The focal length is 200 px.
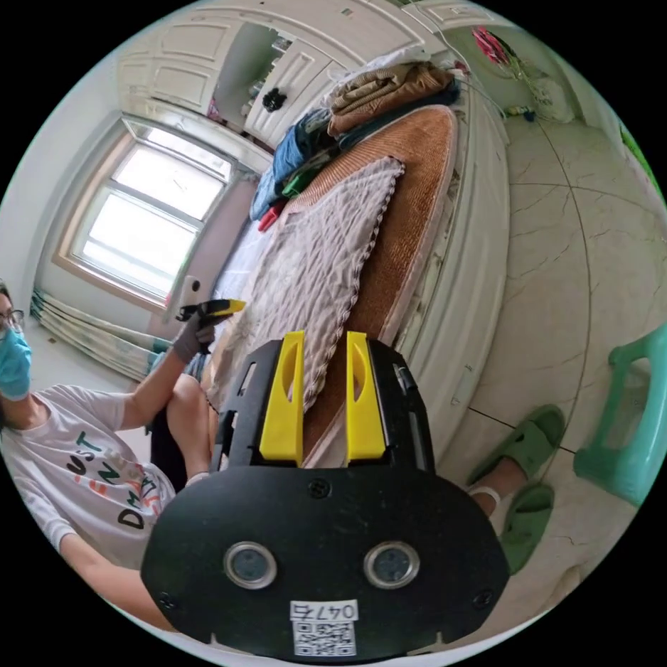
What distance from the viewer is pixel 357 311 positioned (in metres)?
0.20

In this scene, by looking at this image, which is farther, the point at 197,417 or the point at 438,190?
the point at 197,417

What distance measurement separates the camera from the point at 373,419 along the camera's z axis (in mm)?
69

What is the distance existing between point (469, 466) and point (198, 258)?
2580 millimetres

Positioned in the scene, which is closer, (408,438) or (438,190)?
(408,438)

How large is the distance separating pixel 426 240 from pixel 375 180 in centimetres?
17.3

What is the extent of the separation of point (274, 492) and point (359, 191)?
376 millimetres

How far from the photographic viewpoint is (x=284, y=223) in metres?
0.62

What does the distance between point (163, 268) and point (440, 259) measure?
277.4 cm

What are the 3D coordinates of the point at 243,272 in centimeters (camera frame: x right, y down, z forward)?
(-43.1, -29.2, 87.8)

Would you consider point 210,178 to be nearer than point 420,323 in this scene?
No

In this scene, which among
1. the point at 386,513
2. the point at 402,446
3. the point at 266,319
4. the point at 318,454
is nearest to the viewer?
the point at 386,513

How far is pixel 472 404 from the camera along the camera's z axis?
474 mm

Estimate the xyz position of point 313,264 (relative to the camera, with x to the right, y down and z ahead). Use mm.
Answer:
(-31, -107, 296)

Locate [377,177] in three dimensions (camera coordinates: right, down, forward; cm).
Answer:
(7.1, -25.0, 25.9)

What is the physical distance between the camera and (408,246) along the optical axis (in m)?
0.18

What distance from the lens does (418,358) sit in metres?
0.20

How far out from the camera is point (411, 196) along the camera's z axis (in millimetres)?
198

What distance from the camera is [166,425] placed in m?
0.44

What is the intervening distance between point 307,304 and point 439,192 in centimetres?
21.7

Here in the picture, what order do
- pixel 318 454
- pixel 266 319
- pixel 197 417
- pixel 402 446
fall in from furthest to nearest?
pixel 197 417
pixel 266 319
pixel 318 454
pixel 402 446

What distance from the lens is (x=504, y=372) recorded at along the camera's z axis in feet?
1.43

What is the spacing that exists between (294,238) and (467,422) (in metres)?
0.68
